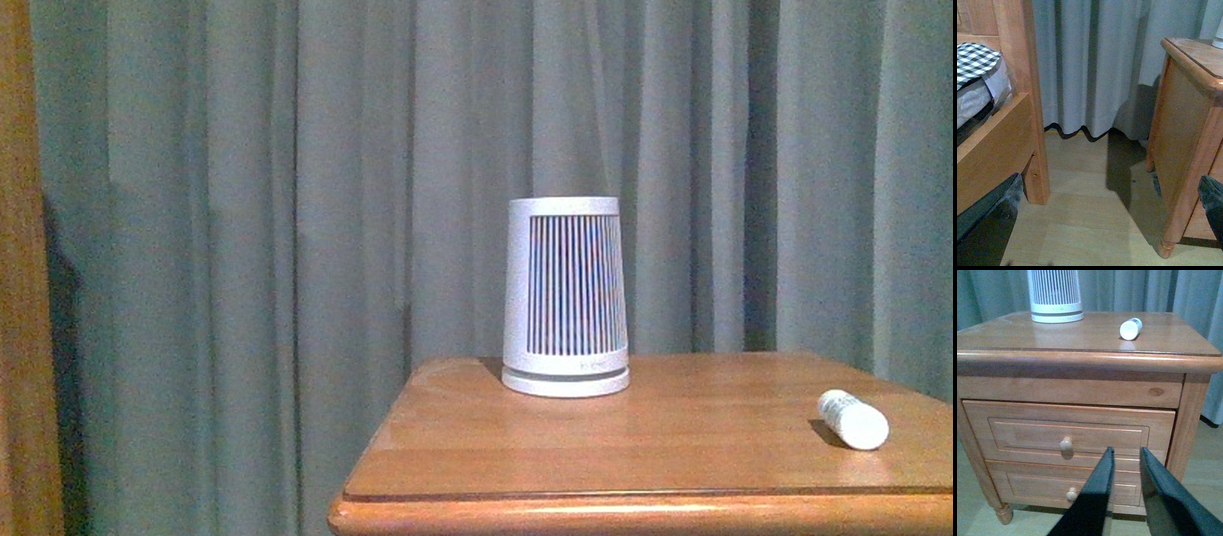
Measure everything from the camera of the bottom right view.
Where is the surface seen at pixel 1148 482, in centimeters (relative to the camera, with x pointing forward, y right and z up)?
(8.2, 2.2, -3.0)

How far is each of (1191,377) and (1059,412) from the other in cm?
22.2

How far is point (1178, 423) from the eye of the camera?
362 mm

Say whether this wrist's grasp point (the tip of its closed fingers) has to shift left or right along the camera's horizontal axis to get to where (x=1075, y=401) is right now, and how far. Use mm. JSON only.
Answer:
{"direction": "left", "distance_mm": 40}

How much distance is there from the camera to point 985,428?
0.436 meters

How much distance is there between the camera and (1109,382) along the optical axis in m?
0.343

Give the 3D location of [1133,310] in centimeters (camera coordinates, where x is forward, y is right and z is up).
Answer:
(80.3, 16.0, 34.2)

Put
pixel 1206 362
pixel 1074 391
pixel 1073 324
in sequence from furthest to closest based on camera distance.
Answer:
pixel 1073 324, pixel 1074 391, pixel 1206 362

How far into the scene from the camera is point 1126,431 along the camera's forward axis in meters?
0.389

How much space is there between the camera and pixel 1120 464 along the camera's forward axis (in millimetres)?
433

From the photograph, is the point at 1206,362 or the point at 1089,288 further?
the point at 1089,288

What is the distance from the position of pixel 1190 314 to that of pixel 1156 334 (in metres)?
0.477

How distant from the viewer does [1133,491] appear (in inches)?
18.55

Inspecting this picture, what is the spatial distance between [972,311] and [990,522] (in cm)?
79.0

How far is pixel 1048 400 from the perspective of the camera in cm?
38.0

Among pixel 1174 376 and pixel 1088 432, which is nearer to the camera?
pixel 1174 376

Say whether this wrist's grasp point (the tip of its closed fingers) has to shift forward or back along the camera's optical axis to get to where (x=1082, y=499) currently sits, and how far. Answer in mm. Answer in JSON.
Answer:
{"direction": "back", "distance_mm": 32}

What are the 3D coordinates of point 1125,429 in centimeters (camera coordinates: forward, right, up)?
(38.9, 6.4, -4.8)

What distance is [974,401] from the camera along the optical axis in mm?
407

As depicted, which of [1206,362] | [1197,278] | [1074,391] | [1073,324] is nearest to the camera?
[1206,362]

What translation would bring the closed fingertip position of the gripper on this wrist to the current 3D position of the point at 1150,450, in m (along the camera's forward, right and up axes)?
(0.306, 0.098, -0.066)

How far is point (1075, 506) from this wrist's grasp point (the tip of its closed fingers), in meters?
0.041

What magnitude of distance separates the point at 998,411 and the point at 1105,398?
19.8 cm

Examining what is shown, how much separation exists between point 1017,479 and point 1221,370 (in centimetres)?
45.9

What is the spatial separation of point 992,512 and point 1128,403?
547mm

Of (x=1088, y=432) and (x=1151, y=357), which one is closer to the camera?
(x=1151, y=357)

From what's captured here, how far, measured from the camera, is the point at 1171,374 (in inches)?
12.65
